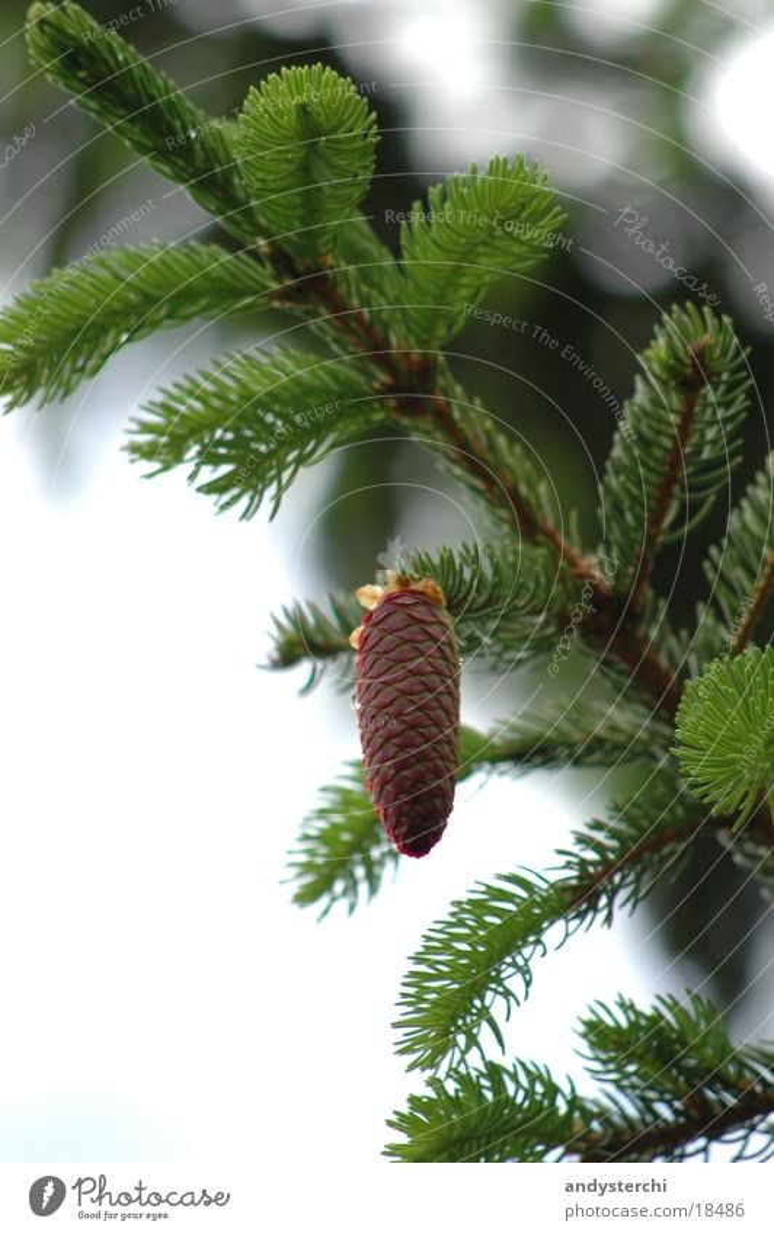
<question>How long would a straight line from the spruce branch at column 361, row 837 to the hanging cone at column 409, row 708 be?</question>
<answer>approx. 136 mm</answer>
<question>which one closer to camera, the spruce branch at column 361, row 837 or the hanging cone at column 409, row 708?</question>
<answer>the hanging cone</answer>
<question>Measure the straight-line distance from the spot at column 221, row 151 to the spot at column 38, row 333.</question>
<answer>approx. 73 mm</answer>
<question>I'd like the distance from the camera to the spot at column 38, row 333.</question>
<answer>approx. 504 mm</answer>
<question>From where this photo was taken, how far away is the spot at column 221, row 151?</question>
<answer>approx. 520 mm</answer>
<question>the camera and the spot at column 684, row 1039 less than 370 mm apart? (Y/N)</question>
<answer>N</answer>
